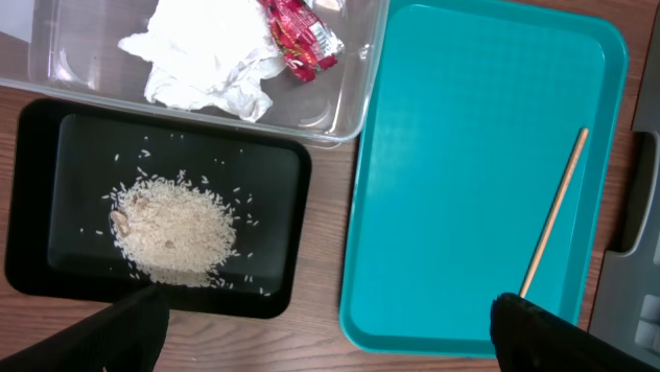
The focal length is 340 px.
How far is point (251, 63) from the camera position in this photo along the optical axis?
1.105 ft

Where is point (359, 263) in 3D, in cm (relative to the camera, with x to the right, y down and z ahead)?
(3.5, 9.1, 39.7)

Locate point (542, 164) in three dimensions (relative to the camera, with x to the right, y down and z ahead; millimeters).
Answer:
(259, -26, 408)

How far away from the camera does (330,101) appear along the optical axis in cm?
37.2

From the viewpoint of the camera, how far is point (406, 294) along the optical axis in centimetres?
40.7

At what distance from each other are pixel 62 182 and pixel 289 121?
246 millimetres

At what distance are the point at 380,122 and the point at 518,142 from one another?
0.17 meters

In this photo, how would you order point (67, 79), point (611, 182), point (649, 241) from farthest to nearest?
point (611, 182), point (649, 241), point (67, 79)

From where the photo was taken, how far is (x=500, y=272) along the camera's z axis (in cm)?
41.6

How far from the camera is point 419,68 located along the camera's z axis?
38.3 cm

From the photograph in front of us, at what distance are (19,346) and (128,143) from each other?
0.825 ft

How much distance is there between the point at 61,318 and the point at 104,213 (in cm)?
12.7

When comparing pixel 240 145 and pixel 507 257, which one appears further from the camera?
pixel 507 257

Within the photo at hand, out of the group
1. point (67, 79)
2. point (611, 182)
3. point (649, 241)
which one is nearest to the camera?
point (67, 79)

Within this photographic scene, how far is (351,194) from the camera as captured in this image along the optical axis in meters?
0.39

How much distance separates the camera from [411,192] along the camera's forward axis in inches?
15.56

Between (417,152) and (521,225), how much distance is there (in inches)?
6.37

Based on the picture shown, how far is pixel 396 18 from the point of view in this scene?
1.228 feet

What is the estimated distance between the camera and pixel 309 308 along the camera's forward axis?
1.302 feet

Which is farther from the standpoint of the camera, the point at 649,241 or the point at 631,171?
the point at 631,171

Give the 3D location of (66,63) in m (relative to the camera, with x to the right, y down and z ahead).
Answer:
(-0.265, -0.123, 0.338)

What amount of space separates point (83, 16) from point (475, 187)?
0.46 metres

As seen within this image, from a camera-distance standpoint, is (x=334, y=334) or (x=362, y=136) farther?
(x=334, y=334)
